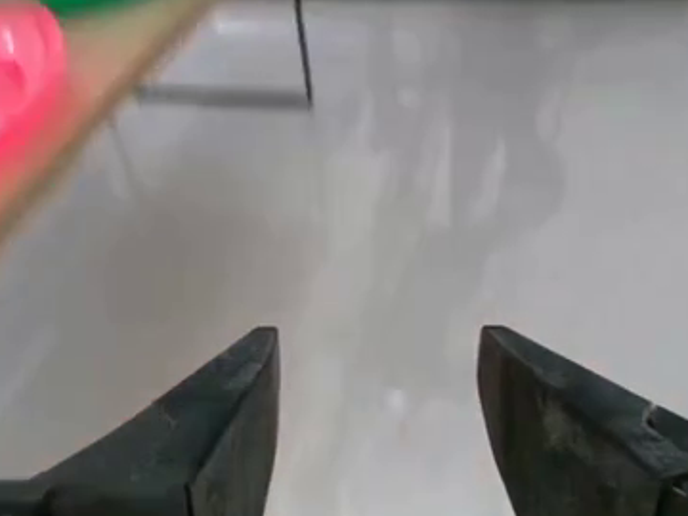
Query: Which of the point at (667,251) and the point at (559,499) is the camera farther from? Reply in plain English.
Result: The point at (667,251) is farther.
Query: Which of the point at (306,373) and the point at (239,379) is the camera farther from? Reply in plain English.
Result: The point at (306,373) is farther.
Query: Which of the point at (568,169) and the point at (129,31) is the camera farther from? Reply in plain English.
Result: The point at (568,169) is farther.
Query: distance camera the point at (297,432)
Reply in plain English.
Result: 0.301 metres from the camera.
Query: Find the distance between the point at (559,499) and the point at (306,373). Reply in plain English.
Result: About 0.253 metres.
